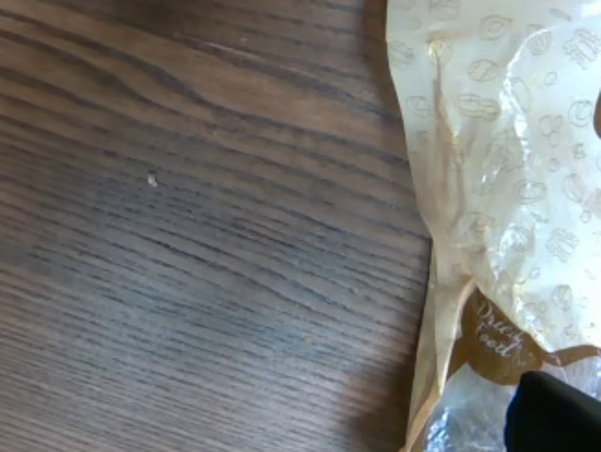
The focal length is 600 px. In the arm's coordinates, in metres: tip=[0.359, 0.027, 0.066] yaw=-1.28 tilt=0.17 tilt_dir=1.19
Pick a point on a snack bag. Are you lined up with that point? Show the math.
Snack bag: at (596, 17)
Where the gripper would land: (249, 221)
Gap right in the image ≈ 0.066 m
Gap up in the image ≈ 0.057 m
Image right, in the arm's axes = (cos(yaw), sin(yaw)) = (cos(-1.28), sin(-1.28)) = (0.287, -0.958)
Image up, in the arm's axes = (-sin(yaw), cos(yaw)) = (0.958, 0.287)
Move = gap right × image right + gap up × image up = 0.066 × (0.287, -0.958) + 0.057 × (0.958, 0.287) = (0.074, -0.047) m
Target = tip + move = (0.359, 0.027) + (0.074, -0.047) = (0.433, -0.020) m
Distance to move = √(0.074² + (-0.047)²) = 0.088 m
Lined up (within 0.02 m)? 0.088 ≥ 0.02, so no
